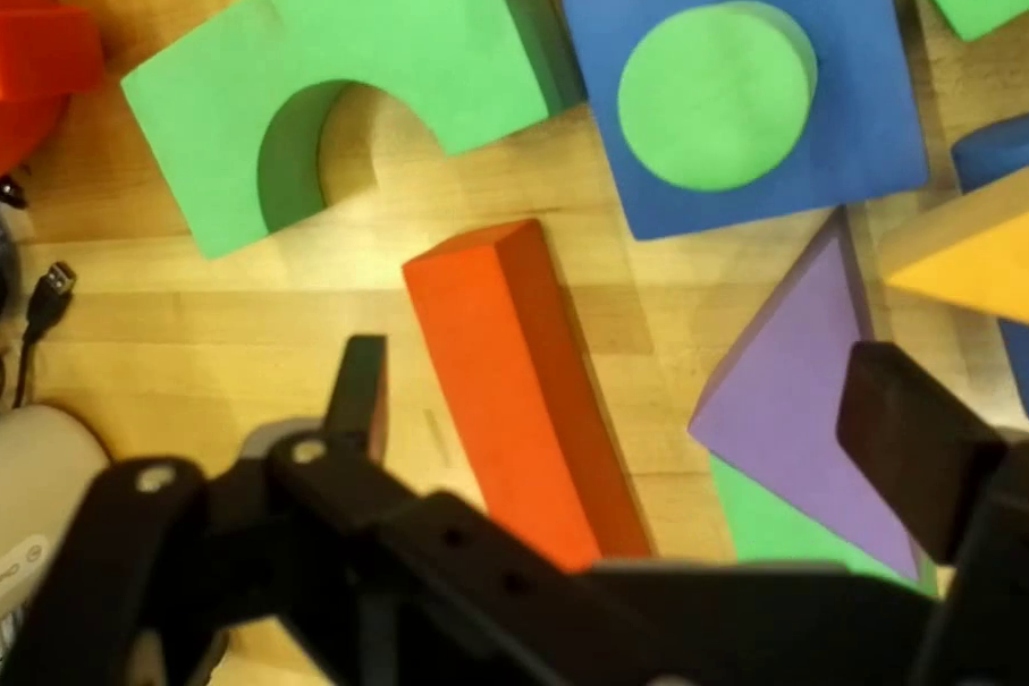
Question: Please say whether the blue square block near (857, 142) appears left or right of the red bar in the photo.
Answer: Right.

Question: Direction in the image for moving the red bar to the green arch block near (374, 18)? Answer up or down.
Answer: Up.

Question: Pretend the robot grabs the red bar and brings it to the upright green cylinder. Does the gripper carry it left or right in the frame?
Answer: Right.

